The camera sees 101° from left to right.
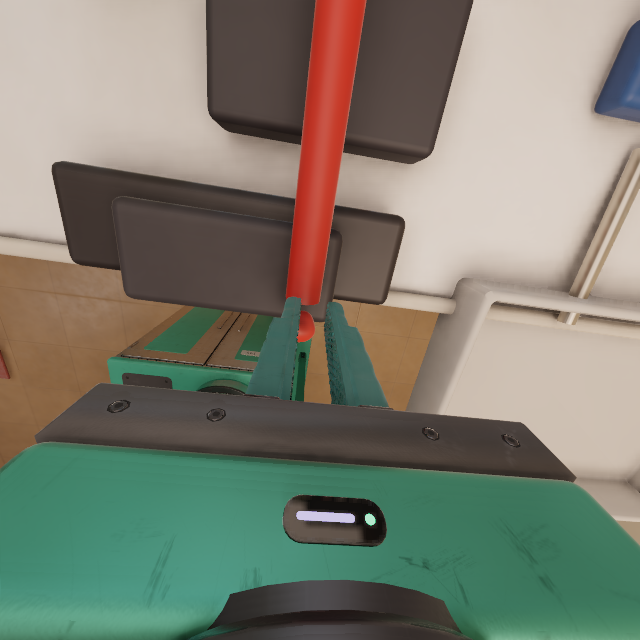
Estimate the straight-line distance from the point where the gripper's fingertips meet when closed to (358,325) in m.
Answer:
1.208

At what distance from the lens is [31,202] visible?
0.285 m

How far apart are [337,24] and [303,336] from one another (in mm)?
196

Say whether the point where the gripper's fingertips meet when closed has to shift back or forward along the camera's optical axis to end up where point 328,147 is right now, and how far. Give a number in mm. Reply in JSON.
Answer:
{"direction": "back", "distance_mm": 34}

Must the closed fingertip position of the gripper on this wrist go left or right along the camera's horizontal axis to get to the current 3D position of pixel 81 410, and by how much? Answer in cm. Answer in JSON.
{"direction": "left", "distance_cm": 5.2}

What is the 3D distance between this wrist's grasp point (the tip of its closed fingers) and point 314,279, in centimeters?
2.8

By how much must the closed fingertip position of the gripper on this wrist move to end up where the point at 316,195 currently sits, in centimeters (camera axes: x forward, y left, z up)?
(-2.3, -0.3, 8.3)

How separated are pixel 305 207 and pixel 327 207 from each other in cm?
1.6

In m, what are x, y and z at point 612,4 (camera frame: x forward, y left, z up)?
(0.234, -0.261, 0.281)

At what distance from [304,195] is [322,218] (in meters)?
0.020

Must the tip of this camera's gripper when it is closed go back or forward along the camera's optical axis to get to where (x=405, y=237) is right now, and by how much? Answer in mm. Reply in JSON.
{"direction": "forward", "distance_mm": 100}

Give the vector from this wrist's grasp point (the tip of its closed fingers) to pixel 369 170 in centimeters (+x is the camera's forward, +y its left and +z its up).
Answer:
(7.2, -5.8, 15.5)

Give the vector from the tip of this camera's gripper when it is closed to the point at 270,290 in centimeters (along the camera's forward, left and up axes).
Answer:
(3.9, 4.1, 2.3)

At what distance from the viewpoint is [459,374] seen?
314 millimetres

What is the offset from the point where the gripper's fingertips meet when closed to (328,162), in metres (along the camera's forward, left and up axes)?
(-0.030, -0.011, 0.102)

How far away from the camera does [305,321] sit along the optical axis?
215 millimetres

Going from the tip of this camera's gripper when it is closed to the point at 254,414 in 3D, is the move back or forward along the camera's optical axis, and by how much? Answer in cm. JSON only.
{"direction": "back", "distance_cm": 13.8}

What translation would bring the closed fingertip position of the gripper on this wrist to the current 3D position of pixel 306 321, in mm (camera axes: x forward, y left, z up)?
(7, 5, -6)

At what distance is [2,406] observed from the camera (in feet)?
5.085

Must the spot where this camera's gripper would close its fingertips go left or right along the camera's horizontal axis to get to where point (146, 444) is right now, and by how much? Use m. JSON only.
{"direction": "left", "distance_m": 0.033}
